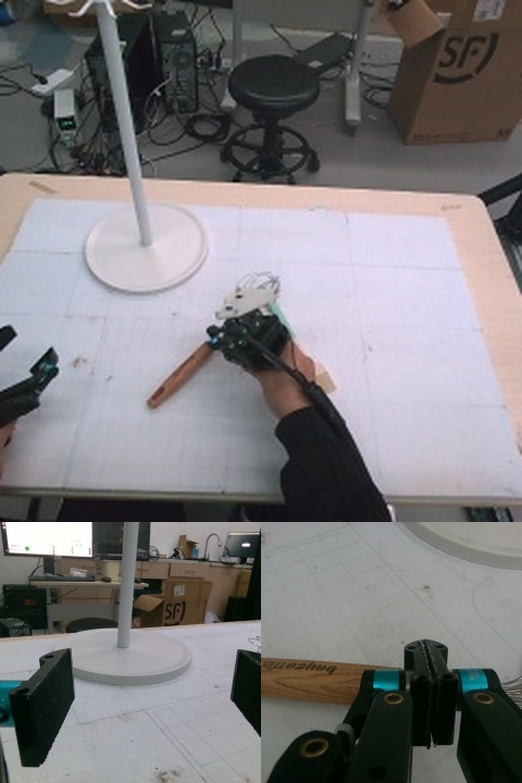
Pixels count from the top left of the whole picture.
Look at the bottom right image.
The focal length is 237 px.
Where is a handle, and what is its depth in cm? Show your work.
Position in the image: (266, 678)
Endpoints: (281, 697), (284, 659)
Apparent size = √((284 − 281)² + (697 − 659)²) = 38 px
True size ≈ 2.1 cm
Depth = focal length × true size / apparent size = 237 × 2.1 / 38 = 13.1 cm
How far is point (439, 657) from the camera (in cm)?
9.1
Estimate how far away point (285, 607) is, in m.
0.162
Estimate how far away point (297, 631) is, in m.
0.151
